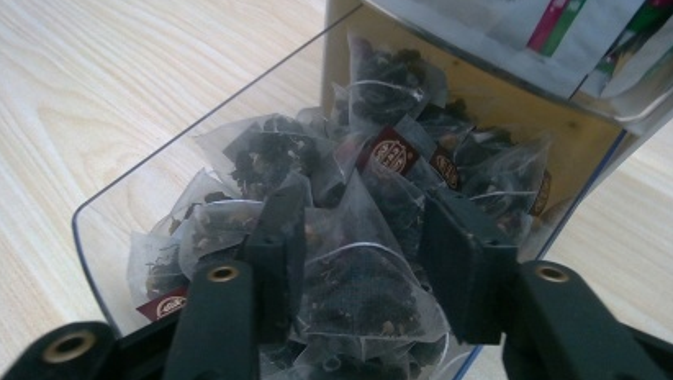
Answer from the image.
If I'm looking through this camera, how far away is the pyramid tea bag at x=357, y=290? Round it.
11 cm

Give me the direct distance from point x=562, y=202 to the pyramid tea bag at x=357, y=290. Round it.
9 cm

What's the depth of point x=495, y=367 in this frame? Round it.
16 cm

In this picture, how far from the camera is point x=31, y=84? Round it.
24 cm

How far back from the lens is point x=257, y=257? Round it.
7 cm

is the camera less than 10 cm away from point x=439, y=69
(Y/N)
N

